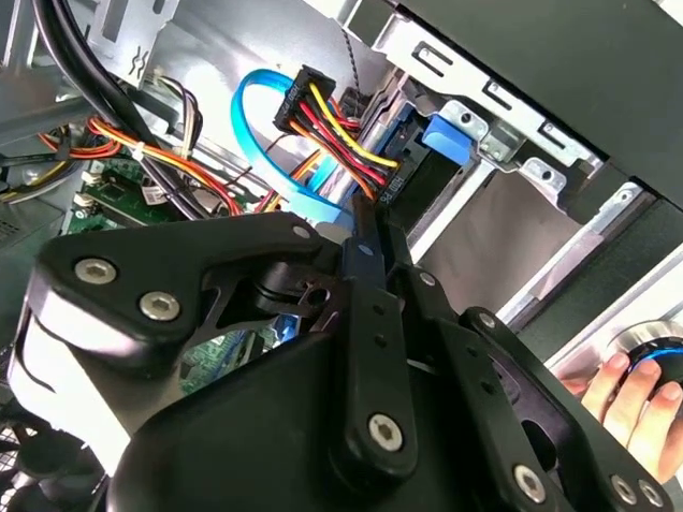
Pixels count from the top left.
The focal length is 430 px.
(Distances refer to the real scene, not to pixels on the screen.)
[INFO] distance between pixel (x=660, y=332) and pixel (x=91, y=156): 45.5 cm.
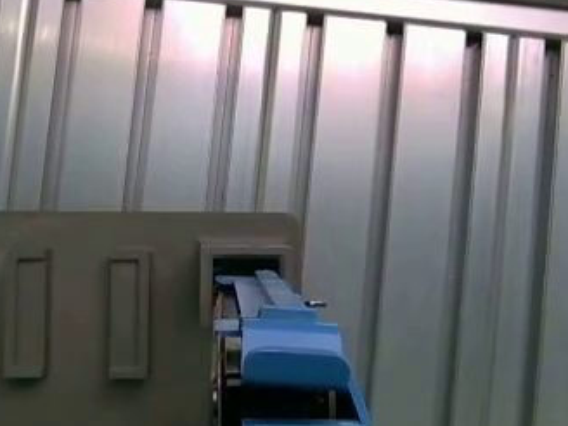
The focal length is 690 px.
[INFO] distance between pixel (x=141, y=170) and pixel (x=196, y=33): 7.2 cm.
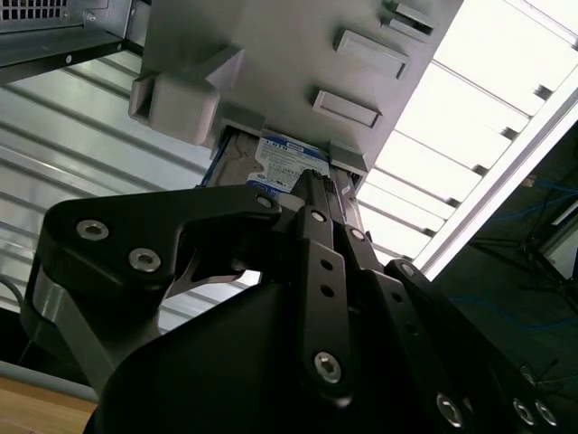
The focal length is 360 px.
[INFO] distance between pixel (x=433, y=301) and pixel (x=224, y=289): 34.4 cm.
